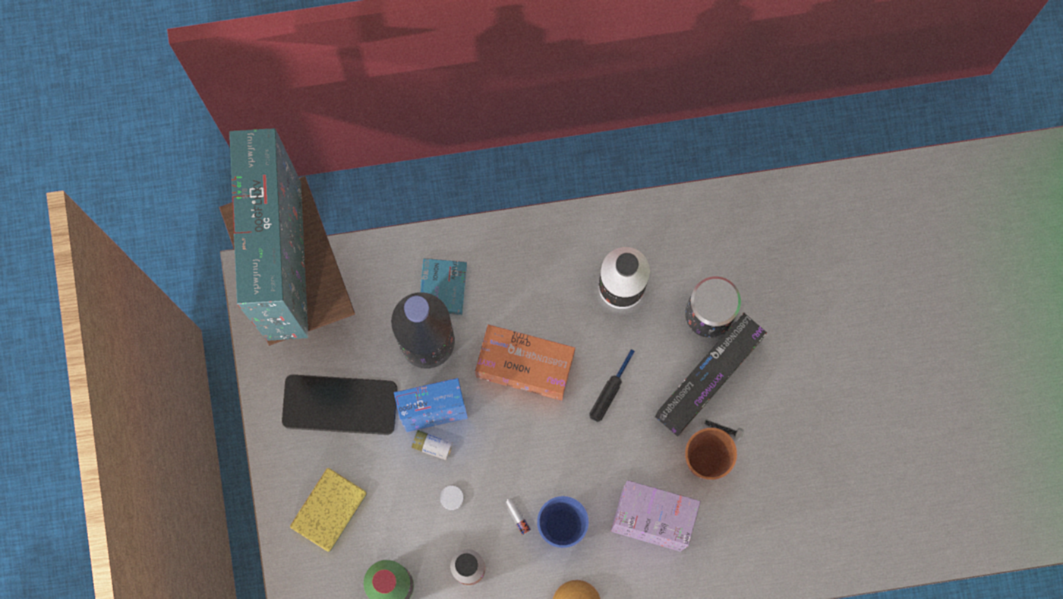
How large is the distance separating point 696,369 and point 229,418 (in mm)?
1075

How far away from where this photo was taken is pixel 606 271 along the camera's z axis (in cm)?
306.8

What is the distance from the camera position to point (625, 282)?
305.4 cm

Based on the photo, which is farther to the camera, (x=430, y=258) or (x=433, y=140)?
(x=433, y=140)

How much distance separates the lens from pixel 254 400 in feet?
10.42

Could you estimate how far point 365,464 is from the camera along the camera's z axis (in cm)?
316.4

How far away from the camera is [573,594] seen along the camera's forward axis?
121.24 inches

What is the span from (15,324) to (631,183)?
1058 mm

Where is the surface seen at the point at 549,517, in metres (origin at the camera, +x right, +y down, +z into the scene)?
(0.024, 0.292, 3.149)

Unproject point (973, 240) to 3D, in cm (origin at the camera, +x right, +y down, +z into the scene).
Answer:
(60.5, -8.1, 321.2)

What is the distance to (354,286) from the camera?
3201 millimetres

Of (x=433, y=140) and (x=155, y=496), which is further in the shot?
(x=433, y=140)

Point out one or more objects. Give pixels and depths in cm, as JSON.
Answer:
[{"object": "can", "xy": [712, 306], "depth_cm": 307.4}, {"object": "box", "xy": [445, 282], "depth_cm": 318.2}]

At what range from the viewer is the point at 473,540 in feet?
10.33

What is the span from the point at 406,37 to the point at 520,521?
0.68 m

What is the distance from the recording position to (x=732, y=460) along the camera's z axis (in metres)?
3.06

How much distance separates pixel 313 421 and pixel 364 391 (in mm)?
79
